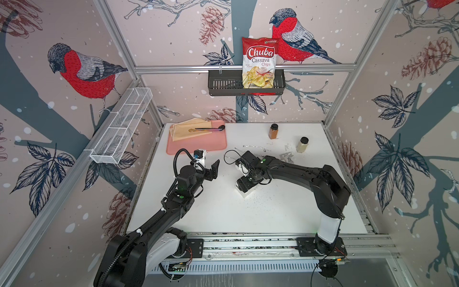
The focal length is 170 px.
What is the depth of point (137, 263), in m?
0.40
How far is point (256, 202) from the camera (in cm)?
87.2
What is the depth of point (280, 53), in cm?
91.4
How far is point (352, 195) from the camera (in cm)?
91.2
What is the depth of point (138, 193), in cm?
96.0
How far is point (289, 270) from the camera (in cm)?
70.2
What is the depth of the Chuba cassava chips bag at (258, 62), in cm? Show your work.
Actual size ≈ 16.4 cm
Opposite edges: (242, 62), (275, 62)
Size in the image = 275 − 242 = 33 px
Depth = focal length × actual size ÷ size in the image = 170 × 16.4 ÷ 33 = 84.5 cm
